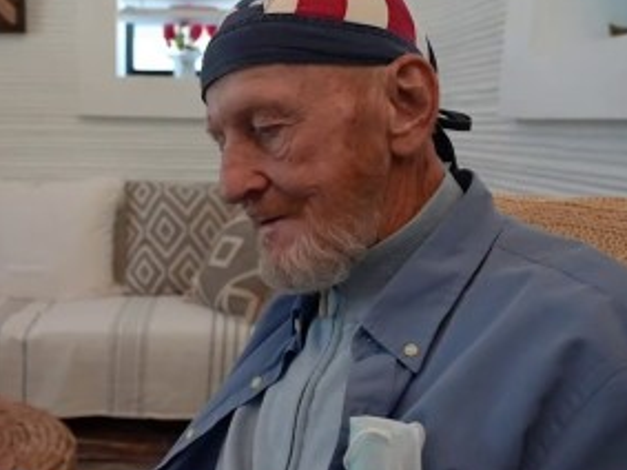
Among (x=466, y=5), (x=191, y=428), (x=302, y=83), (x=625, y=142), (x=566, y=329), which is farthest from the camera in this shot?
(x=466, y=5)

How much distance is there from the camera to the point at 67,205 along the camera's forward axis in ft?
8.91

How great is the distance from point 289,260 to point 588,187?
47.1 inches

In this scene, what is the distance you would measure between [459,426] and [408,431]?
1.7 inches

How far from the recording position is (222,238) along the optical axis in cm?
259

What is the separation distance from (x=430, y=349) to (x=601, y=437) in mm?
185

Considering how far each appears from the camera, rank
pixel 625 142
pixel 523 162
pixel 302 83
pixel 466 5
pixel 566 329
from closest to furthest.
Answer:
1. pixel 566 329
2. pixel 302 83
3. pixel 625 142
4. pixel 523 162
5. pixel 466 5

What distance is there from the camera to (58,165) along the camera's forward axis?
2.97 m

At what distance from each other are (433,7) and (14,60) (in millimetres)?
1757

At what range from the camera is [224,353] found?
230 centimetres

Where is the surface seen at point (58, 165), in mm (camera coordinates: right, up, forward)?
(-1149, 313, 2969)

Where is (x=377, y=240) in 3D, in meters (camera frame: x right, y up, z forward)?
(0.07, -0.01, 0.81)

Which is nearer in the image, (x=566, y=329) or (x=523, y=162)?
(x=566, y=329)

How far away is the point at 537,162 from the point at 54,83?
200cm

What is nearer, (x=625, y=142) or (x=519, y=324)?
(x=519, y=324)

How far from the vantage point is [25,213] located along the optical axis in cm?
269

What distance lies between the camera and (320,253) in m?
0.78

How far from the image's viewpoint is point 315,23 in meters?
0.75

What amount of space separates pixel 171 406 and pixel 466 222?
1.75m

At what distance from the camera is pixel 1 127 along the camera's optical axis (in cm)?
290

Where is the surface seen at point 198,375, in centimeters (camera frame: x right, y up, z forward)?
(-40, -48, 228)

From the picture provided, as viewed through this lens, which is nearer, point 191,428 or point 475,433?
point 475,433

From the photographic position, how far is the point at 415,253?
76cm
